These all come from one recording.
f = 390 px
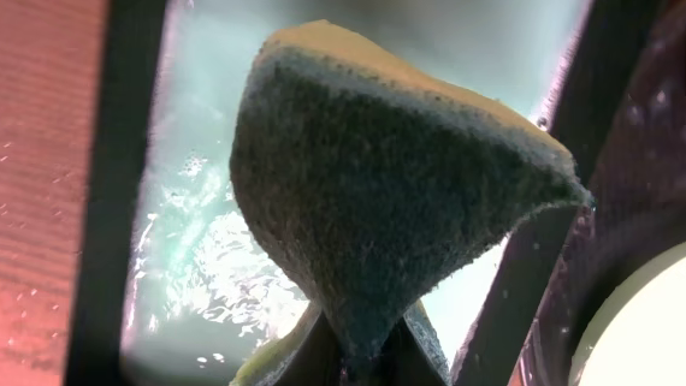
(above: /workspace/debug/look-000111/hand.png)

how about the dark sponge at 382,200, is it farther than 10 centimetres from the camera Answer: no
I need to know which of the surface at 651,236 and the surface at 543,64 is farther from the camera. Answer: the surface at 651,236
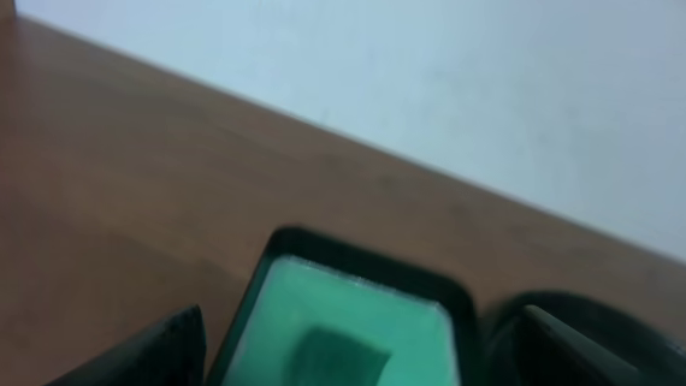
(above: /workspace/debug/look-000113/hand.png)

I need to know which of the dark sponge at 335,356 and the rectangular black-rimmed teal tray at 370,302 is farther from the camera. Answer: the rectangular black-rimmed teal tray
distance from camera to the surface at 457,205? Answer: 57.0 centimetres
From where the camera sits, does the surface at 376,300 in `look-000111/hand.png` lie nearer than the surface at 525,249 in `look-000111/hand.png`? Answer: yes
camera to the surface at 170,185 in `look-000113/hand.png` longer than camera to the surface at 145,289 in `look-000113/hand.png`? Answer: yes
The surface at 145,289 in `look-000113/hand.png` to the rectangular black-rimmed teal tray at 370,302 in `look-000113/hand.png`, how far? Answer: 18.1 centimetres
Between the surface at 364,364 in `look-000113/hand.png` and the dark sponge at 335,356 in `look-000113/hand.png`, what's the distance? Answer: 2.1 centimetres
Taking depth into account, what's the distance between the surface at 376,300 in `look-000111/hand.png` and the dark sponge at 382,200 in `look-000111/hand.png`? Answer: 2.0 centimetres
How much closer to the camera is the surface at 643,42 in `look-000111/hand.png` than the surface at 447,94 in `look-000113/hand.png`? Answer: 41.7 centimetres
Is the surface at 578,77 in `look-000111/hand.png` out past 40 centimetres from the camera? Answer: no
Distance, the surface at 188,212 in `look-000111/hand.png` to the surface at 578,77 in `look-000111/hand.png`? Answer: 18.7 centimetres
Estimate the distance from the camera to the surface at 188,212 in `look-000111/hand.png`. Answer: 18.1 centimetres
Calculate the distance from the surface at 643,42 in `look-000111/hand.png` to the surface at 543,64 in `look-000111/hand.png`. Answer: 4.3 centimetres
